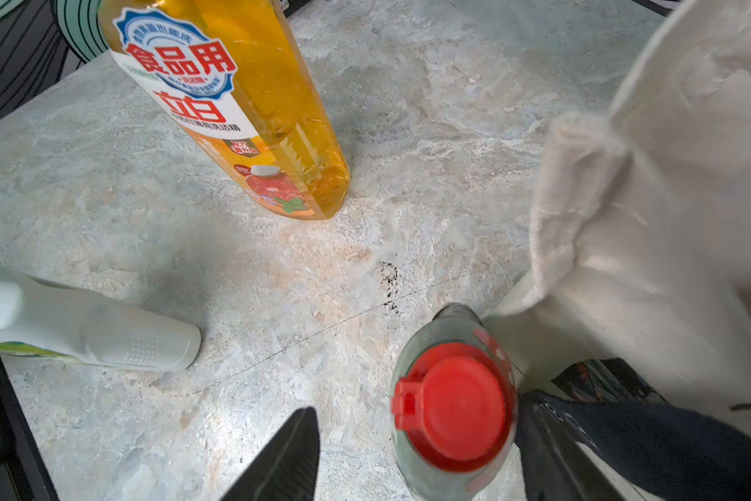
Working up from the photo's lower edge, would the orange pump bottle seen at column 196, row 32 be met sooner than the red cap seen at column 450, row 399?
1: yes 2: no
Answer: 2
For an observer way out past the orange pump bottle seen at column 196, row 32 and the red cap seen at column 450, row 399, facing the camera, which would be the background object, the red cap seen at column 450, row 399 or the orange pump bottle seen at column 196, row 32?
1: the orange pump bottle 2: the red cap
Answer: 2
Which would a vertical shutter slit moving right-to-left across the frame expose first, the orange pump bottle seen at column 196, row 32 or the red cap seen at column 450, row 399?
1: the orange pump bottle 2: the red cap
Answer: 2
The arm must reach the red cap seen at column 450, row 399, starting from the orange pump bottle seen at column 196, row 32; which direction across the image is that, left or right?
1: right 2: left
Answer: 1
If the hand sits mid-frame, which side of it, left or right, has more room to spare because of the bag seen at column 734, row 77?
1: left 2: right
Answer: 1
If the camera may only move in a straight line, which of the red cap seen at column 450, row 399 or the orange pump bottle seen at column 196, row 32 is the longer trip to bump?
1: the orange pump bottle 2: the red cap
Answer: 1
